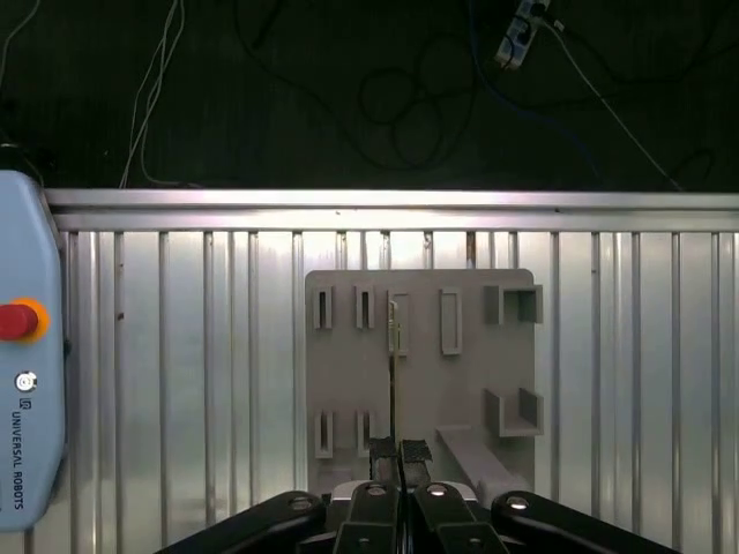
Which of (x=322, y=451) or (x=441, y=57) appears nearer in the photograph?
(x=322, y=451)

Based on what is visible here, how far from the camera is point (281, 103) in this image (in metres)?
1.238

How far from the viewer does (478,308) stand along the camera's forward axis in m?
0.415

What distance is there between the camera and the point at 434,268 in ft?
1.380

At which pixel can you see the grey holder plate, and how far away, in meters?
(462, 381), 0.414 meters

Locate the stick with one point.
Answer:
(395, 369)

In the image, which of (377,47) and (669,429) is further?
(377,47)

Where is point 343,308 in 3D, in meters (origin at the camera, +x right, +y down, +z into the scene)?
(-0.021, 0.022, 0.409)

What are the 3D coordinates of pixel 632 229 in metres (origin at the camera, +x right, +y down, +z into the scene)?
(0.251, -0.052, 0.430)

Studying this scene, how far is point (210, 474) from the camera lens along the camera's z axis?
1.350ft

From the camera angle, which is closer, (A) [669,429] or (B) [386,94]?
(A) [669,429]

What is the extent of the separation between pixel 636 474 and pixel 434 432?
20.2 cm

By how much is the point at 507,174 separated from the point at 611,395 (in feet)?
3.127

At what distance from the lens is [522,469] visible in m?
0.417

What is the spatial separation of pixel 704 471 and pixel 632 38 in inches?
51.50

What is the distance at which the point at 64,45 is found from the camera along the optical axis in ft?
4.012

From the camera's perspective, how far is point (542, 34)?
127.8 cm

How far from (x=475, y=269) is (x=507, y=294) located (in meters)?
0.038

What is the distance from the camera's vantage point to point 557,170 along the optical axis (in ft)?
4.209
